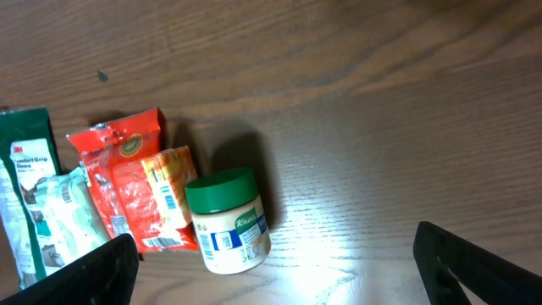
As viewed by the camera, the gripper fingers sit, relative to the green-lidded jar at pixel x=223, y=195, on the right.
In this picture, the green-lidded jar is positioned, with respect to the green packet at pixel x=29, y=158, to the right.
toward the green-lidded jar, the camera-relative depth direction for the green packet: closer
